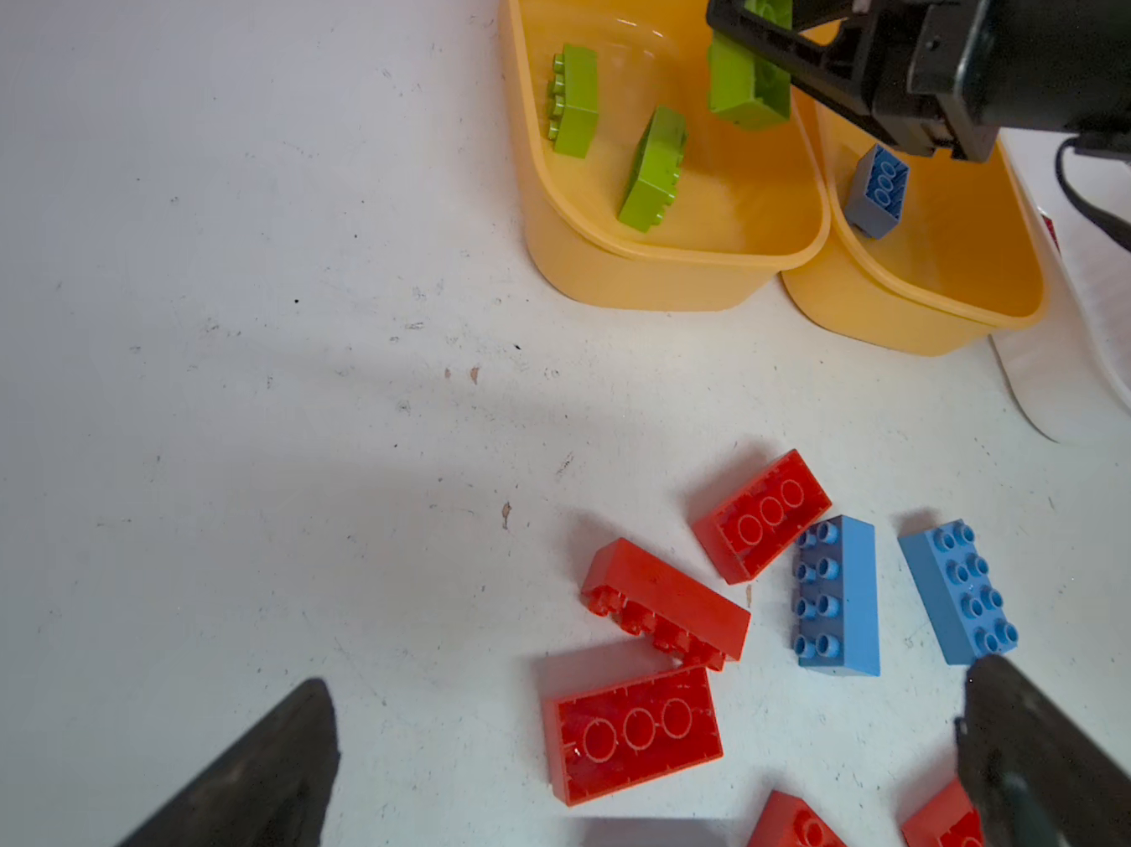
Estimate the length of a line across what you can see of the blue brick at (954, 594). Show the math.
Physical size ≈ 3.7 cm
Opposite edges: (925, 606), (989, 580)
Apparent size = √((989 − 925)² + (606 − 580)²) = 69 px
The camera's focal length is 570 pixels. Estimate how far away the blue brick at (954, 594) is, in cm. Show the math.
Distance = focal length × physical size / apparent size = 570 × 3.7 / 69 = 30.6 cm
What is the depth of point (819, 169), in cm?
30.7
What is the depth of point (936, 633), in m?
0.301
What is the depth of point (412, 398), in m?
0.252
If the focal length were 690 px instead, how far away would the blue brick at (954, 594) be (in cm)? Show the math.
Distance = focal length × physical size / apparent size = 690 × 3.7 / 69 = 37.0 cm
